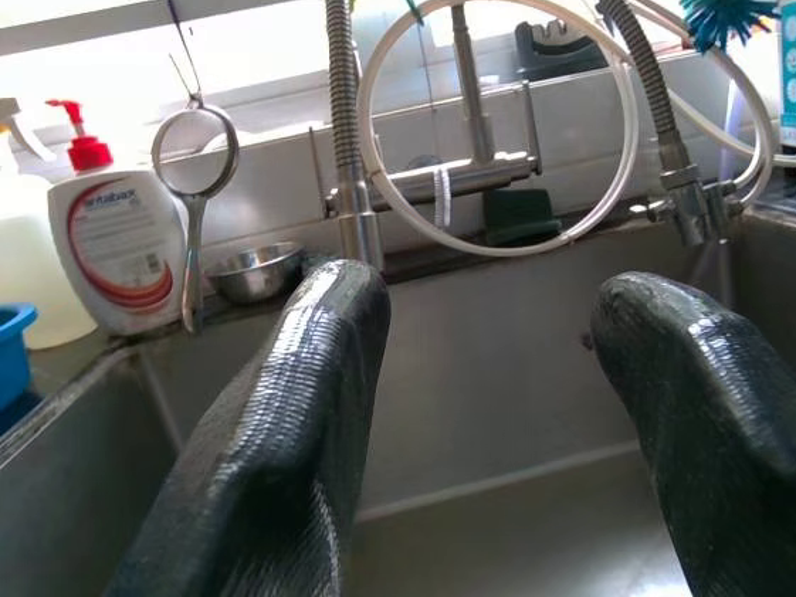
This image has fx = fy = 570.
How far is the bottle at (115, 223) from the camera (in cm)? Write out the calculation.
Actual size ≈ 16.5 cm
Endpoints: (90, 136), (146, 330)
Size in pixels = √((146 − 90)² + (330 − 136)²) = 202 px
Distance = focal length × actual size ÷ size in pixels = 570 × 16.5 ÷ 202 = 46.6 cm
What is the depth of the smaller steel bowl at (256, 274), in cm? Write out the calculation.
Actual size ≈ 7.7 cm
Endpoints: (215, 288), (302, 259)
Size in pixels = √((302 − 215)² + (288 − 259)²) = 92 px
Distance = focal length × actual size ÷ size in pixels = 570 × 7.7 ÷ 92 = 47.7 cm
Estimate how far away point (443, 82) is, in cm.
52.2
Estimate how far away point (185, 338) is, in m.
0.479
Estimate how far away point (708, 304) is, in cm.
7.9
